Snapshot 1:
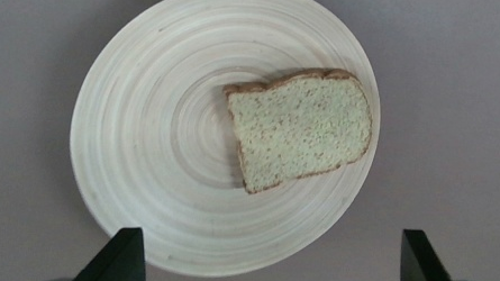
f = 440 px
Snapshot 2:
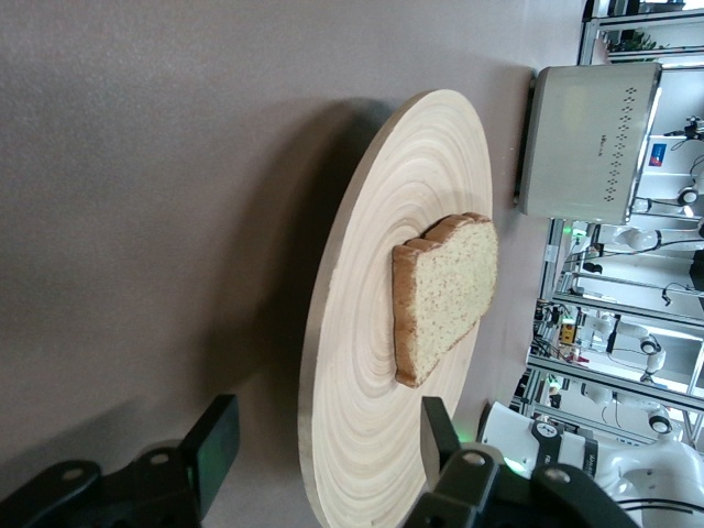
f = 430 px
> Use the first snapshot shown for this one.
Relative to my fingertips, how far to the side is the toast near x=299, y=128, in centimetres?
Right 0.9 cm.
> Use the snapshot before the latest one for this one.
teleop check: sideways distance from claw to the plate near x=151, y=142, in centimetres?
Left 13.3 cm.
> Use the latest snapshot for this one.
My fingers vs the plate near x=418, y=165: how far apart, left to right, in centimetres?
Right 5.2 cm.
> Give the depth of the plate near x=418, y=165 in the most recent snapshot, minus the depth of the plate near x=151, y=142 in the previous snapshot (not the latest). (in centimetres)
-13.5 cm.
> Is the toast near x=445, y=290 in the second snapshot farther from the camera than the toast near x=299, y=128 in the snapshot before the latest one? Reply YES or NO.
NO.
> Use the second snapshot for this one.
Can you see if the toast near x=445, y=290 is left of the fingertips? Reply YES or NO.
NO.
